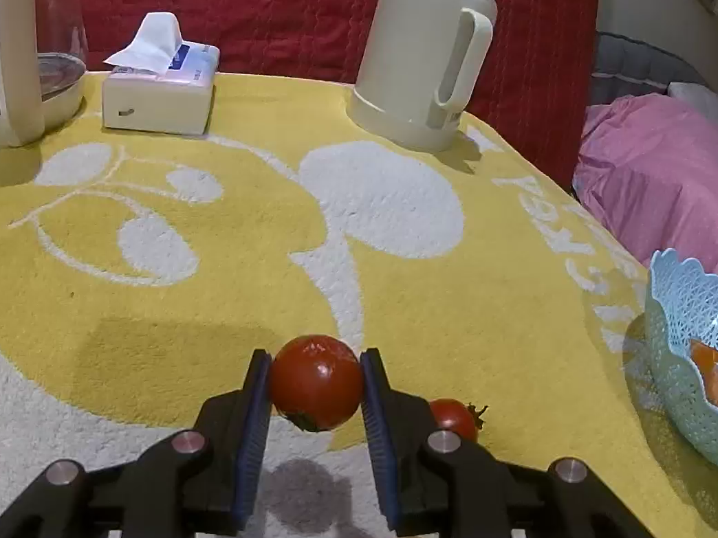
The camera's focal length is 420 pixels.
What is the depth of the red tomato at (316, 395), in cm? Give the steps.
Actual size ~ 2.8 cm
Opposite edges: (316, 334), (316, 431)
Size in the image = 431 - 334 = 97 px
Depth = focal length * actual size / size in the image = 420 * 2.8 / 97 = 12.1 cm
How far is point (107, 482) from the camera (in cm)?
6.8
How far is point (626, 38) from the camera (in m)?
1.225
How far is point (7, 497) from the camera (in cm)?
10.8
